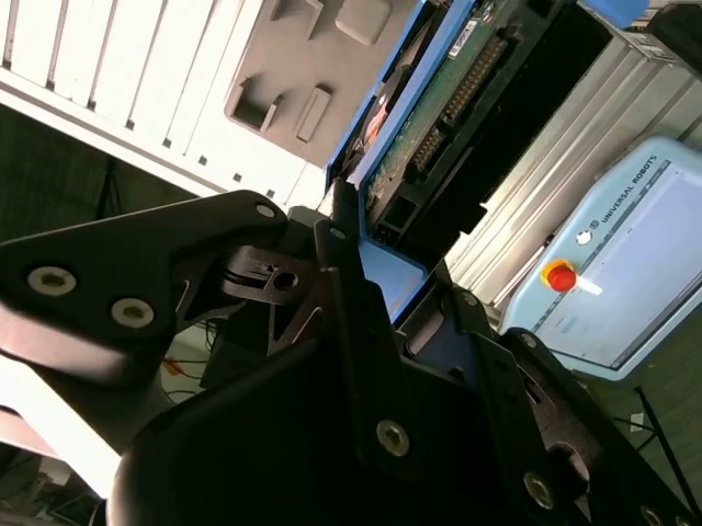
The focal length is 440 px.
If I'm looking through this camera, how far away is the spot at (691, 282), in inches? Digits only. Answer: 20.5
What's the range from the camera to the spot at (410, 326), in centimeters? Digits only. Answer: 13.5
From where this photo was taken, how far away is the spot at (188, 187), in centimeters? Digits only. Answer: 47.6
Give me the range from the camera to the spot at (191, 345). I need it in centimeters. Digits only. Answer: 148.0
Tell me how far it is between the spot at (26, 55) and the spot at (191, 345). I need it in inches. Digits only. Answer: 47.2
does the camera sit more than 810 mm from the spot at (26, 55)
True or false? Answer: False
